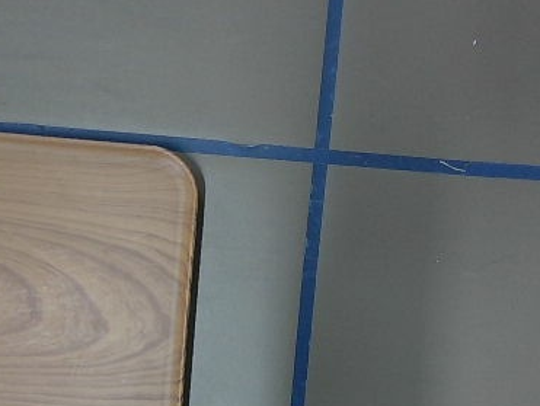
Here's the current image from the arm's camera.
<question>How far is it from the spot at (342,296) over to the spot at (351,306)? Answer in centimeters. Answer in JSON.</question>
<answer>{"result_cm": 1.0}</answer>
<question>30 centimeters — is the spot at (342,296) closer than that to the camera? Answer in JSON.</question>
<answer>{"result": false}</answer>
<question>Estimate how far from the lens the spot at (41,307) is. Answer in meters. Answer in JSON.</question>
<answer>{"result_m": 0.475}</answer>
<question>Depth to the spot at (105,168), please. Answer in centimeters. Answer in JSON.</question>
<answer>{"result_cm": 47.0}</answer>
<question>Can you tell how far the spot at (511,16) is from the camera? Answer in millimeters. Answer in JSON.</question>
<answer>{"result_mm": 466}</answer>
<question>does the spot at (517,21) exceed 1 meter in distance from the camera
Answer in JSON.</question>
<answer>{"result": false}</answer>
